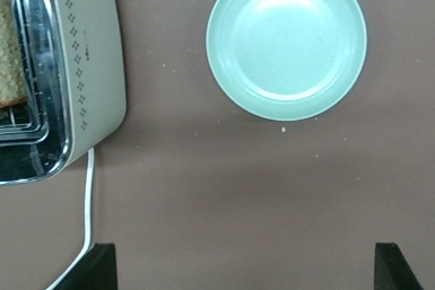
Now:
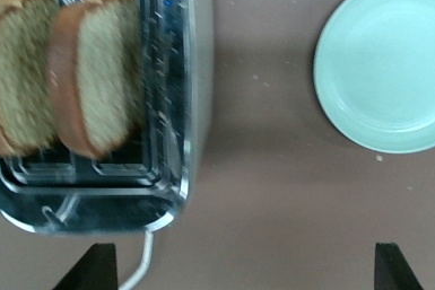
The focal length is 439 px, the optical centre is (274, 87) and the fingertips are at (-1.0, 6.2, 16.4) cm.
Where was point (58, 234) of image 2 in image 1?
out of view
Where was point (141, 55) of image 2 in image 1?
[17, 31]
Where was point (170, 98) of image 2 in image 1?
[41, 63]
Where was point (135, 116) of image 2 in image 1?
[23, 84]
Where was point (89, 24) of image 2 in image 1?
out of view
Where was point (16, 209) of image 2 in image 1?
out of view
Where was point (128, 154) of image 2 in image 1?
[23, 118]
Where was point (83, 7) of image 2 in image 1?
out of view
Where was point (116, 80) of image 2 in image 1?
out of view
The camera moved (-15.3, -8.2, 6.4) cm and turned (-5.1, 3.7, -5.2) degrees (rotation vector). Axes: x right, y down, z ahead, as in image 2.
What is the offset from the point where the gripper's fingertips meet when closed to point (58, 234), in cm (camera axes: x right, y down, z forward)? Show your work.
Same point in image 1: out of view, so can't triangulate
Estimated depth ≈ 32.7 cm
Right of the camera ≈ -16.3 cm
Down from the camera ≈ 11.1 cm
Offset = (right, down, depth) - fingertips = (-16.3, 11.1, 32.7) - (-1.0, 6.2, 16.4) = (-15.3, 4.9, 16.3) cm
Is that point where the fingertips would close? no
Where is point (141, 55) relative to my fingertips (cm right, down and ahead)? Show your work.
Same point in image 1: (17, 31)
Lens distortion: small
Corrected for the turn = (17, 31) rotated by (5.1, -3.7, 5.2) degrees = (-19, -38)
Shift in x = -19 - 141 = -160 px
Pixels from centre = -19 - 274 = -293 px
Depth = (focal length · move right - pixels from centre · move ahead) / shift = (439 · (-15.3) - (-293) · 6.4) / (-160) = (-6716.7 - (-1875.2)) / (-160) = -4841.5 / (-160) = 30.3 cm
Right of the camera = (x - centre x) · depth / focal length = (141 - 274) · 30.3 / 439 = -9.2 cm
Down from the camera = (y - centre y) · depth / focal length = (55 - 87) · 30.3 / 439 = -2.2 cm
Offset = (right, down, depth) - fingertips = (-9.2, -2.2, 30.3) - (-1.0, 6.2, 16.4) = (-8.2, -8.4, 13.9) cm
Is that point where the fingertips would close? no
